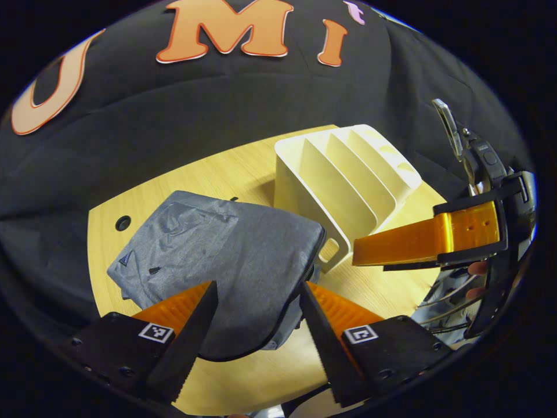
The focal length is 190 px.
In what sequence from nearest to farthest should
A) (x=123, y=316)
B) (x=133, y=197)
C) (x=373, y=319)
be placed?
1. (x=123, y=316)
2. (x=373, y=319)
3. (x=133, y=197)

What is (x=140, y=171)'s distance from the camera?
42.8cm

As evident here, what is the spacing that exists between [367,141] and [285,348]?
0.607m

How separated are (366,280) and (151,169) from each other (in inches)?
26.49

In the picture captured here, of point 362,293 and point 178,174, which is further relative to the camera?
point 178,174

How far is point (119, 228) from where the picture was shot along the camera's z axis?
0.380 m

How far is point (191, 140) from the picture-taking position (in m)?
0.479

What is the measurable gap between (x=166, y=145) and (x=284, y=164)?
36.6 cm

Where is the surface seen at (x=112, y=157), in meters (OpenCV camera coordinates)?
(-0.429, -0.163, 0.321)

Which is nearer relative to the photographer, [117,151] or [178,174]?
[117,151]

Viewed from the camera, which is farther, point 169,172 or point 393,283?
point 169,172

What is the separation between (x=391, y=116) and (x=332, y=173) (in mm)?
780

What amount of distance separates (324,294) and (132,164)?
562 mm

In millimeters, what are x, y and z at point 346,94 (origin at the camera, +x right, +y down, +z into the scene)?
(366, -648, 724)

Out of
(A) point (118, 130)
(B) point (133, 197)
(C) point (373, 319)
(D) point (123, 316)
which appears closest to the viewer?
(D) point (123, 316)

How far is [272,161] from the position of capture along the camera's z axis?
61.1 centimetres

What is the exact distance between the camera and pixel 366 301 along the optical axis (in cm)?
32.5

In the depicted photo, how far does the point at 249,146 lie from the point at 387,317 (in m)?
0.744

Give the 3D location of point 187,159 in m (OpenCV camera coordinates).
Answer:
(-0.290, -0.185, 0.525)

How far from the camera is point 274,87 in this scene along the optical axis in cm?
49.2

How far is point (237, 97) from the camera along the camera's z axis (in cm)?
44.9

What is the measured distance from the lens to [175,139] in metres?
0.435

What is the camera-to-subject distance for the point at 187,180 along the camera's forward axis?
1.694ft
